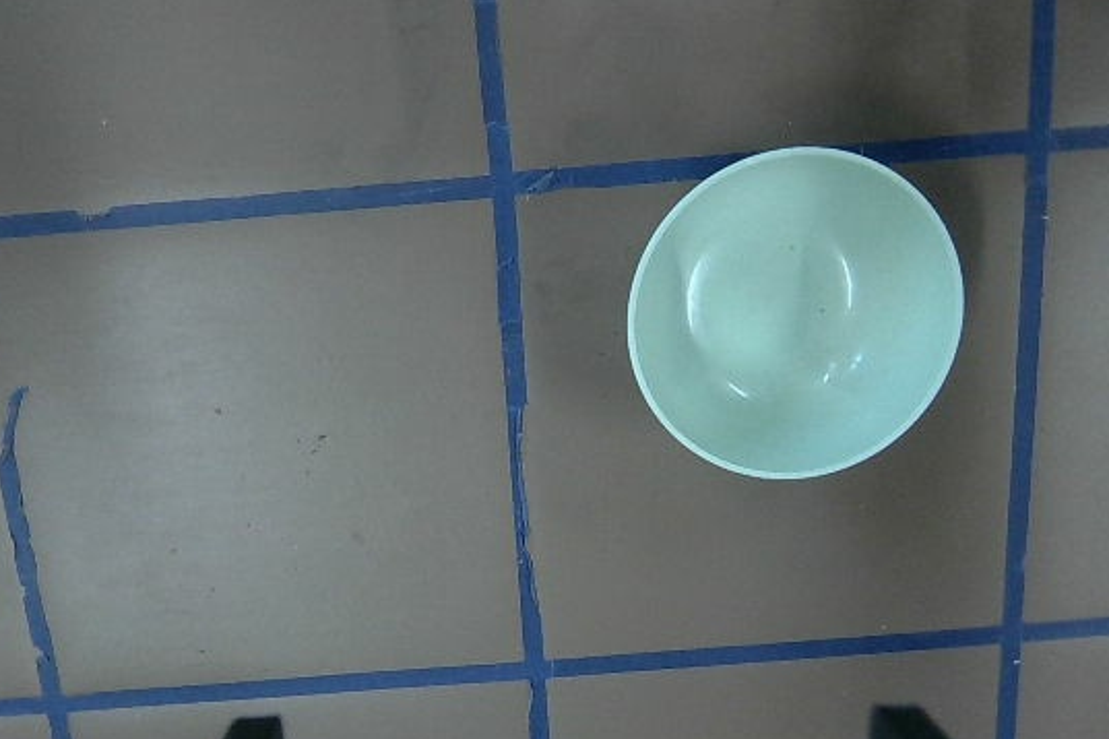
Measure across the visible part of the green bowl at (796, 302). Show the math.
Real size ≈ 13.5 cm
Edge pixels: (674, 434), (916, 192)
Apparent size = √((916 − 674)² + (434 − 192)²) = 342 px
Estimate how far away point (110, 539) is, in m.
0.471
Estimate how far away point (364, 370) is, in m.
0.450
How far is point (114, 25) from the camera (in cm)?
41.4
